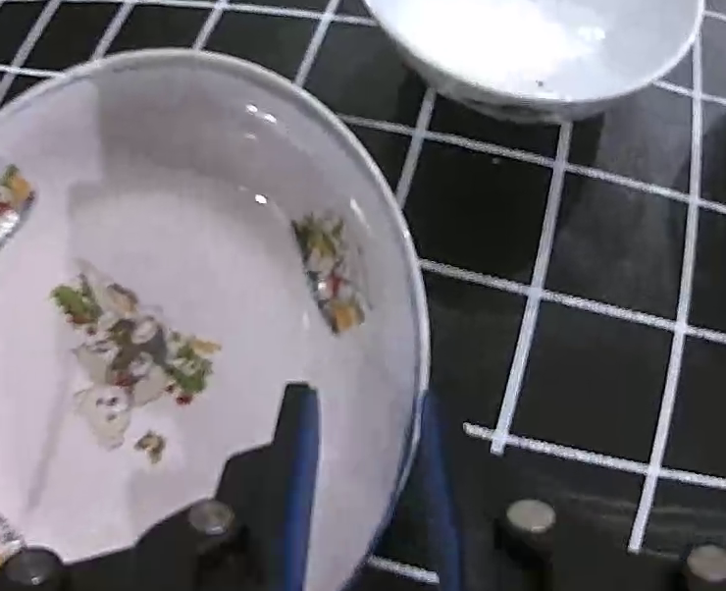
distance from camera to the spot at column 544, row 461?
17.1 cm
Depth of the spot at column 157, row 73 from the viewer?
16.9 cm
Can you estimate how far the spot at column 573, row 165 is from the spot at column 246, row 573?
17.0 cm
